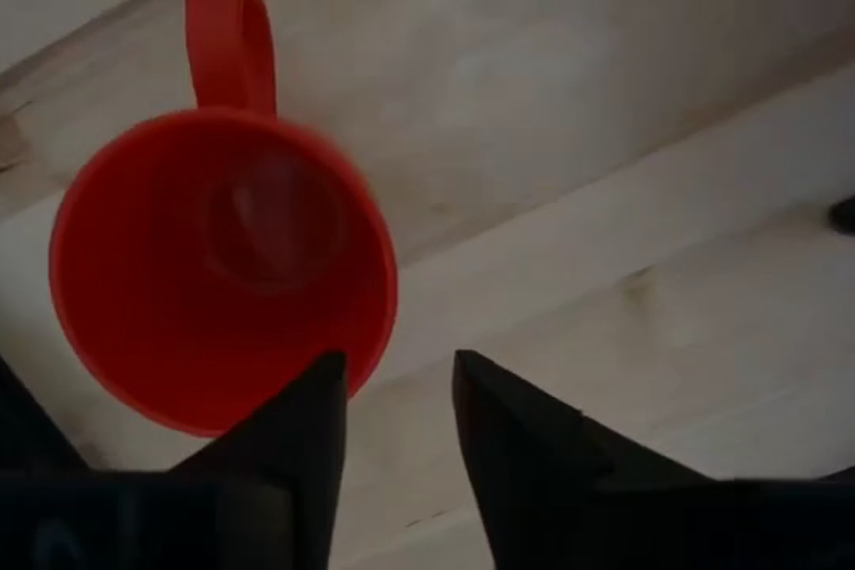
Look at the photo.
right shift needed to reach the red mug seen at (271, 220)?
no

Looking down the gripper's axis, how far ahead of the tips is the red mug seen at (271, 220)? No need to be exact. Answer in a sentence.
Looking down the gripper's axis, the fingertips are behind the red mug seen at (271, 220) by 3 inches.

